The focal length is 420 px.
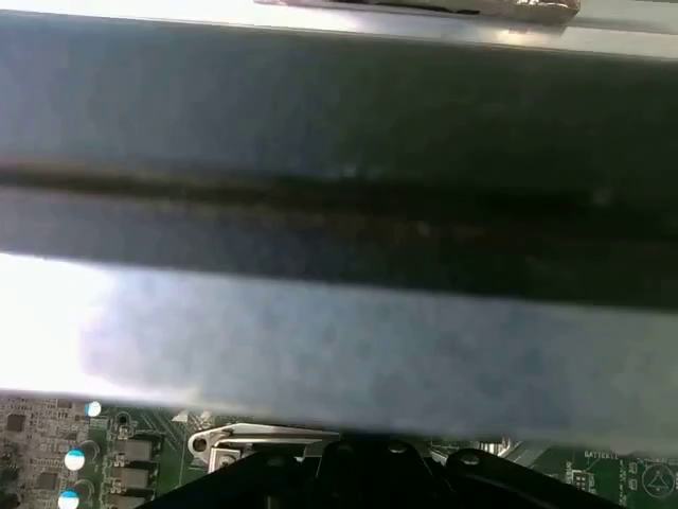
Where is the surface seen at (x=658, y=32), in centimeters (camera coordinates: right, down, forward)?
(15.9, -11.3, 20.6)

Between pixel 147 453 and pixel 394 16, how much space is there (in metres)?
0.228

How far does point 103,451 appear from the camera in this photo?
16.6 centimetres

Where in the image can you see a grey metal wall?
(339, 338)

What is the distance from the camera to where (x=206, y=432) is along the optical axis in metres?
0.166

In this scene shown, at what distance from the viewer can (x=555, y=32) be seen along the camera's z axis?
0.679ft

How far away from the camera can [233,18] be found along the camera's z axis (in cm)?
21.0

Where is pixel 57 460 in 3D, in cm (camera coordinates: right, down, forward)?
(-11.2, 8.0, 16.6)

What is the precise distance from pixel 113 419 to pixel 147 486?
0.029 m

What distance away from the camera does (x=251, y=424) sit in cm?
16.6

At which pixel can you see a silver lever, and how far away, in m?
(254,434), 0.165 m

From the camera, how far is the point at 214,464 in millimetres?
161

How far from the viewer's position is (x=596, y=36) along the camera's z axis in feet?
0.676

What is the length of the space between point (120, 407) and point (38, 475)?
4.1cm

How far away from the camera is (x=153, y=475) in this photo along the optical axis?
164 mm
